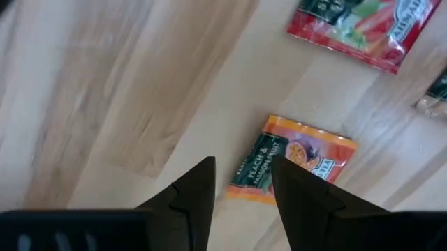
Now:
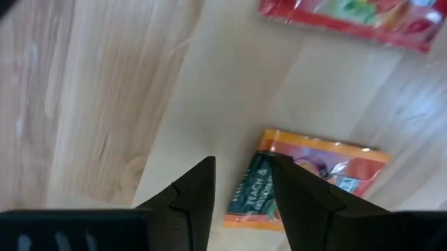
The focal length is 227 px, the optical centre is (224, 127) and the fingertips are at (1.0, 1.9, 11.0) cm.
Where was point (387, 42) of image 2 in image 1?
[370, 64]
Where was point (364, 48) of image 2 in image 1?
[354, 66]
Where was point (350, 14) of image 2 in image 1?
[349, 40]
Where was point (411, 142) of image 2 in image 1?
[378, 138]
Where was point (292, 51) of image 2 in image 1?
[306, 63]
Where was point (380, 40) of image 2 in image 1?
[366, 62]
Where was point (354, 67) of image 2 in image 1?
[346, 79]
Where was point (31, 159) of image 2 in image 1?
[81, 130]
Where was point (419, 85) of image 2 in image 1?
[388, 97]
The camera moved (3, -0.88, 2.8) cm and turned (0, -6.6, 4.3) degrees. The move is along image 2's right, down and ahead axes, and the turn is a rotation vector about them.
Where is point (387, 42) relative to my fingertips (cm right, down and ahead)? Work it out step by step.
Same point in image 1: (370, 64)
Lens distortion: small, but there's too little parallax to triangulate reliably
Depth ≈ 9.6 cm
Right of the camera = (x − centre x) × depth ÷ focal length = (387 − 224) × 9.6 ÷ 227 = 6.9 cm
Down from the camera = (y − centre y) × depth ÷ focal length = (42 − 127) × 9.6 ÷ 227 = -3.6 cm
Offset = (right, down, depth) − fingertips = (6.9, -3.6, 9.6) − (1.0, 1.9, 11.0) = (5.9, -5.5, -1.4) cm
Would closing now pinch that exact spot? no
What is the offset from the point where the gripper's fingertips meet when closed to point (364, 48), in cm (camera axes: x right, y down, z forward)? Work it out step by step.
Same point in image 1: (354, 66)
Lens distortion: small
Without the rotation = (354, 66) rotated by (0, 6.6, -4.3) degrees = (386, 50)
Parallax in x = 386 − 364 = 22 px
Pixels from centre = 386 − 224 = 162 px
Depth = (focal length × move right − pixels from centre × move ahead) ÷ parallax = (227 × 3 − 162 × 2.8) ÷ 22 = (681 − 453.6) ÷ 22 = 227.4 ÷ 22 = 10.3 cm
Right of the camera = (x − centre x) × depth ÷ focal length = (364 − 224) × 10.3 ÷ 227 = 6.4 cm
Down from the camera = (y − centre y) × depth ÷ focal length = (48 − 127) × 10.3 ÷ 227 = -3.6 cm
Offset = (right, down, depth) − fingertips = (6.4, -3.6, 10.3) − (1.0, 1.9, 11.0) = (5.4, -5.5, -0.7) cm
Would closing now pinch that exact spot? no
